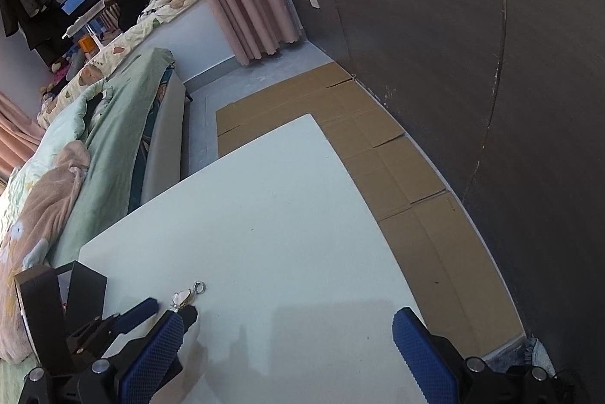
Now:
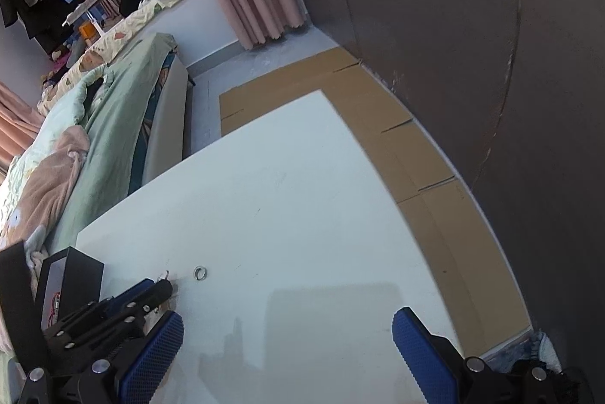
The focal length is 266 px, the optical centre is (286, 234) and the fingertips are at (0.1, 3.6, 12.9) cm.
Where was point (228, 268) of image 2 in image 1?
[225, 283]
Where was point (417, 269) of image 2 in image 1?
[401, 286]
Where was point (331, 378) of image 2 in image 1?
[331, 384]
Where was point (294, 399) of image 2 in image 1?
[296, 403]
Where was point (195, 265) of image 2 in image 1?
[194, 281]
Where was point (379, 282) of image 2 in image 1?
[369, 296]
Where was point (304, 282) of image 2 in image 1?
[299, 296]
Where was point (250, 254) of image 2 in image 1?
[246, 270]
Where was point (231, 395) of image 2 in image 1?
[237, 400]
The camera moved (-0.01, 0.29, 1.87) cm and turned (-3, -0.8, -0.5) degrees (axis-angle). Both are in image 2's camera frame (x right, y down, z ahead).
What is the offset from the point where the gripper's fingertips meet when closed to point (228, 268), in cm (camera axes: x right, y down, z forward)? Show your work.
Match in image 1: (225, 283)
Lens distortion: small
Corrected for the turn = (225, 283) rotated by (3, 0.8, 0.5) degrees = (229, 268)
Disparity in x = 229 − 228 = 1 px, too small to triangulate
Depth by eye ≈ 22.4 cm
Right of the camera = (x − centre x) × depth / focal length = (228 − 286) × 22.4 / 266 = -4.9 cm
Down from the camera = (y − centre y) × depth / focal length = (268 − 234) × 22.4 / 266 = 2.9 cm
From the fingertips = (right, down, depth) − fingertips = (-4.9, 2.9, 22.4) − (0.1, 3.6, 12.9) = (-5.0, -0.7, 9.5) cm
Between the fingers? no
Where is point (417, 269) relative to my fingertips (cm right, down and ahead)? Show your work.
Match in image 1: (401, 286)
Lens distortion: too large to triangulate
Depth by eye ≈ 16.5 cm
Right of the camera ≈ 8.9 cm
Down from the camera ≈ 2.4 cm
From the fingertips = (right, down, depth) − fingertips = (8.9, 2.4, 16.5) − (0.1, 3.6, 12.9) = (8.8, -1.2, 3.6) cm
Between the fingers? no
